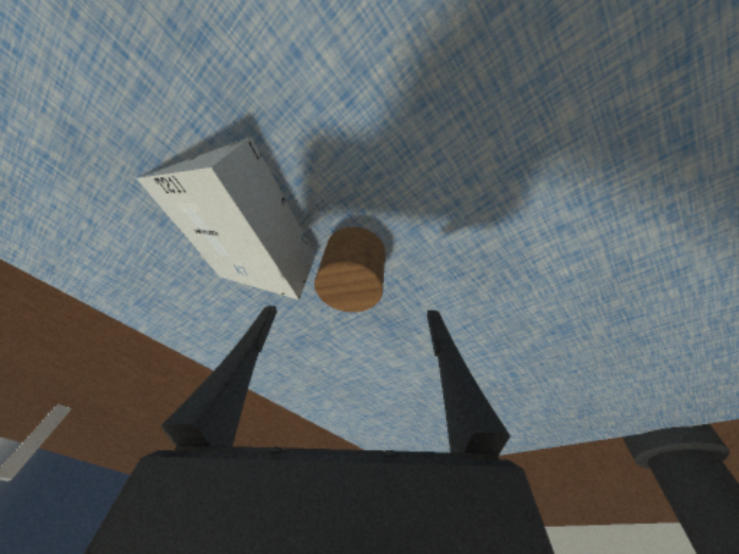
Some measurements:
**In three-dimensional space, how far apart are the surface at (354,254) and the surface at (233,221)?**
roughly 7 cm

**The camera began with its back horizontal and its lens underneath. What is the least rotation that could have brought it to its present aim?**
roughly 42°

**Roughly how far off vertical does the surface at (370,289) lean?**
roughly 90°

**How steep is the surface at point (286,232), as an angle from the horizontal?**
roughly 90°

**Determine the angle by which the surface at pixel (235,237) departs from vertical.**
roughly 62°

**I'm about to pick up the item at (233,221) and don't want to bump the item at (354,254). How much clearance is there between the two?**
roughly 1 cm

